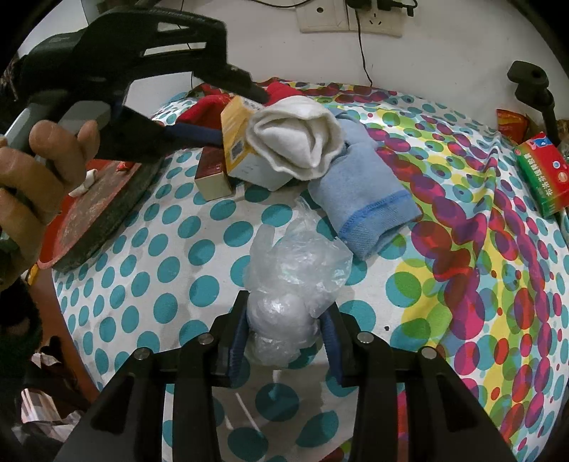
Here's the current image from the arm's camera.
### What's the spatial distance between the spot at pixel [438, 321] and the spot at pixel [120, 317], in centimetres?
23.1

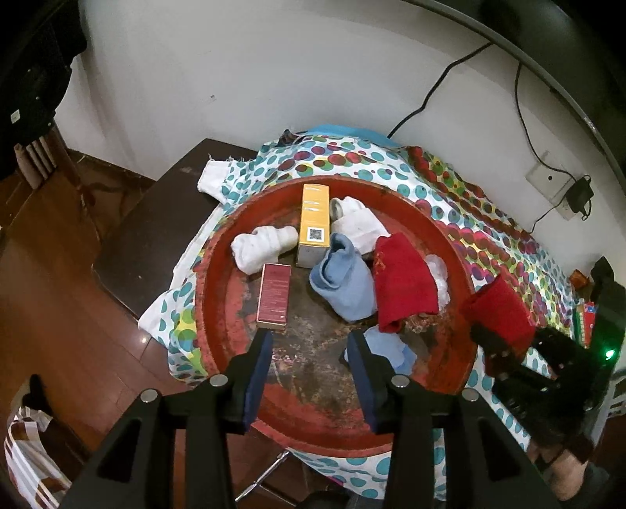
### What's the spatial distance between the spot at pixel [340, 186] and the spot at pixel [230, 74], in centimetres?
41.4

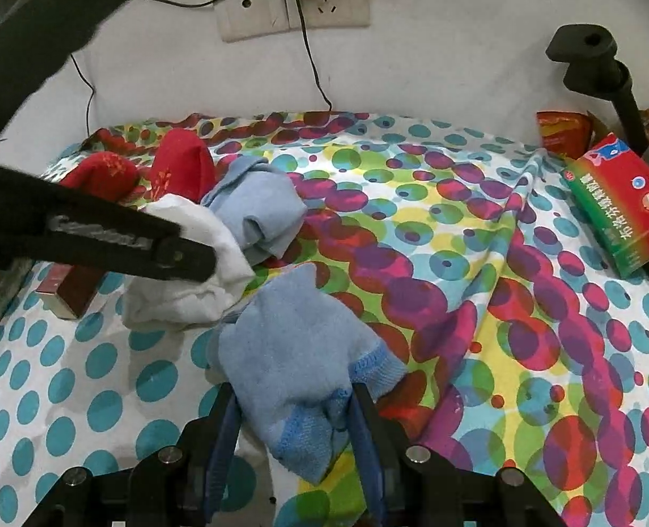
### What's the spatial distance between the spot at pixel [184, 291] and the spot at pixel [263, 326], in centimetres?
6.0

